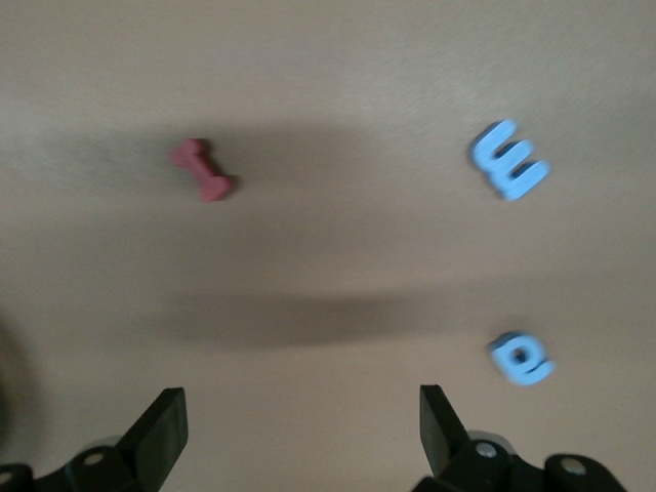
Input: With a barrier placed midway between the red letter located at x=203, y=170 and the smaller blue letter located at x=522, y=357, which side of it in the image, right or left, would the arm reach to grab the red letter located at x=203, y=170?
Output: Left.
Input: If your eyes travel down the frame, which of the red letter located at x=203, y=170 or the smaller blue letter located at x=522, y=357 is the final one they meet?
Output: The smaller blue letter.
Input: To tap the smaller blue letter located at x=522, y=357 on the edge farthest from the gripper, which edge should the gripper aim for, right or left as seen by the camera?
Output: Right.
